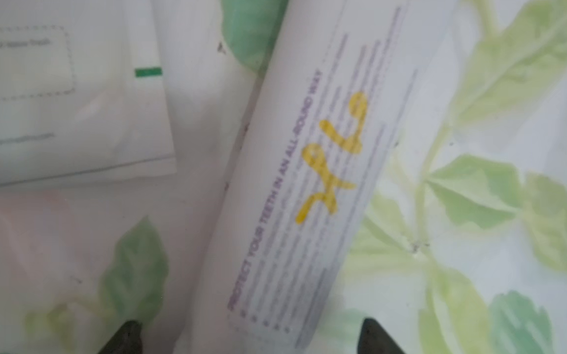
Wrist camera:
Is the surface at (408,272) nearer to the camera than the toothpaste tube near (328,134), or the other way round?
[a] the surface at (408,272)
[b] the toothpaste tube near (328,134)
b

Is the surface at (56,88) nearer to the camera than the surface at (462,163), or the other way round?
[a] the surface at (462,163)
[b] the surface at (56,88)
b

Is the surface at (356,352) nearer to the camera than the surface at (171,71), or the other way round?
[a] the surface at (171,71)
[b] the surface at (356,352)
a

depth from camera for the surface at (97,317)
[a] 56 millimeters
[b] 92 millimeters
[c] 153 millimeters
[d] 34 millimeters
b

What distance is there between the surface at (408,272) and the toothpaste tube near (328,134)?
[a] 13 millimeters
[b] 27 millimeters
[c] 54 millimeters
c

